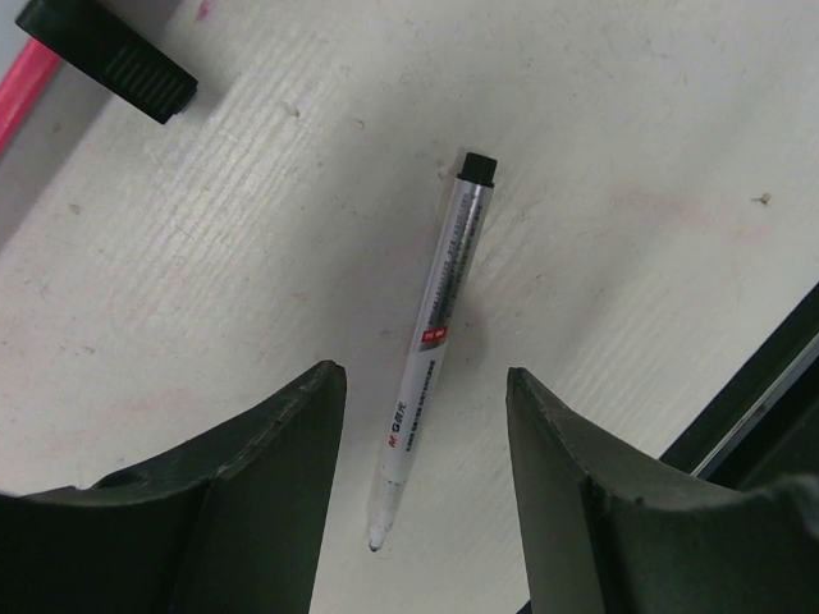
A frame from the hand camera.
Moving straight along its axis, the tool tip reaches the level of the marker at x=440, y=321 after 2.0 cm.
